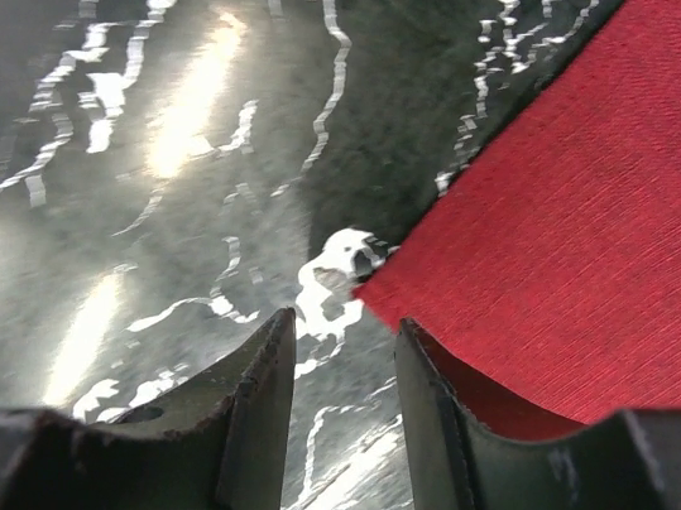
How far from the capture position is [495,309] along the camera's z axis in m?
0.163

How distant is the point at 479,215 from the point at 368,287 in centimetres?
4.3

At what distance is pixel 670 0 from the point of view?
0.393 feet

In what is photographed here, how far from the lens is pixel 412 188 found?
5.90 inches

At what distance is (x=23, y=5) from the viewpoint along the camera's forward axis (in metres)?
0.143

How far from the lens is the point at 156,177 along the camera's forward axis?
0.160 metres

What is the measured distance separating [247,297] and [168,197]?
4.3 centimetres

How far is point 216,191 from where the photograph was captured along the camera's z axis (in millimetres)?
159

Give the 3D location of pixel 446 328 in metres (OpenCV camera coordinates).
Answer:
(0.036, 0.025, 0.169)

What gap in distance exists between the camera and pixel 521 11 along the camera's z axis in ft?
0.413

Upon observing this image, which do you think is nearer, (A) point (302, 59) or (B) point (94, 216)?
(A) point (302, 59)

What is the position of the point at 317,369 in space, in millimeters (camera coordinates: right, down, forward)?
(-9, 43, 184)

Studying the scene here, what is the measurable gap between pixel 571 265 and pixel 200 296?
0.411 feet

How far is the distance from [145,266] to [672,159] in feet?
0.552

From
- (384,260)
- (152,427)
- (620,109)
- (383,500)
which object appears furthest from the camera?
(383,500)

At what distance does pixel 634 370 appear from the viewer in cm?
16.6

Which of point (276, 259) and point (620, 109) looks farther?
point (276, 259)

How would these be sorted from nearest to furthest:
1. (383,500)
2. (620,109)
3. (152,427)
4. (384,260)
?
(152,427), (620,109), (384,260), (383,500)

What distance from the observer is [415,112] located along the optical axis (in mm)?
140

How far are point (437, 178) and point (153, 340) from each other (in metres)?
0.122

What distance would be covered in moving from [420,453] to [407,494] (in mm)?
126

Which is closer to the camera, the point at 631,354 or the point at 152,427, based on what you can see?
the point at 152,427

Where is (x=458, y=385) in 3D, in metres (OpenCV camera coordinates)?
(0.021, 0.024, 0.090)
